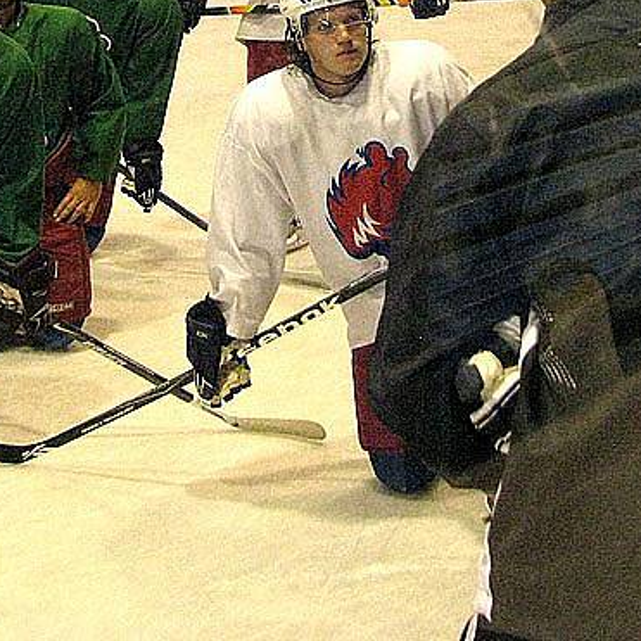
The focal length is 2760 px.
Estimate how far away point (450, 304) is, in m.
4.479
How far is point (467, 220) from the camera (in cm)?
437.9
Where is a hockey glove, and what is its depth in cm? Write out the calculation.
Position in the image: (491, 380)
Opposite edges: (479, 434), (507, 318)
Span in the image = √((507 - 479)² + (434 - 318)²) = 119 px
True span ≈ 19.6 cm
Distance from the camera = focal length × true span / span in the image = 2760 × 19.6 / 119 = 454.6 cm
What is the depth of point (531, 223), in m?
4.340
